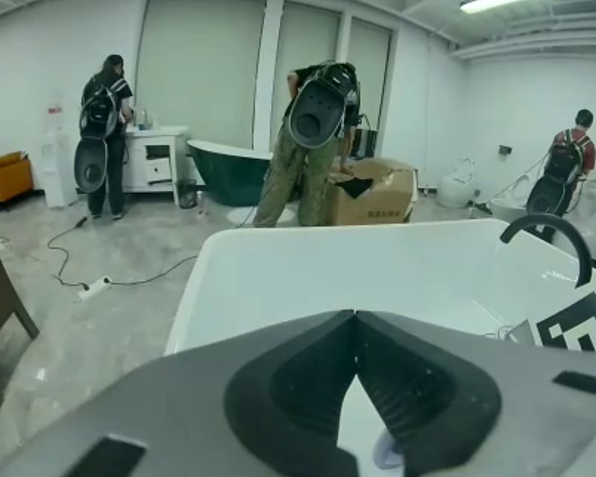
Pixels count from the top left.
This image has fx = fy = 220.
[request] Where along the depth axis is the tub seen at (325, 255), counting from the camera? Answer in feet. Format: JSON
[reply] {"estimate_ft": 2.6}
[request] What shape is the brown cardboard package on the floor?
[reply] Boxy, roughly a cuboid
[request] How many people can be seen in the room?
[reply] There are three people.
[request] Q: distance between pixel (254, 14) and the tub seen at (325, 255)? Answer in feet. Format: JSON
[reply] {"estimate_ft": 10.8}
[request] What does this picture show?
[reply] A gripper is held over a large white basin in a white-walled room, where three people wearing backpack-like gear are working in the background.
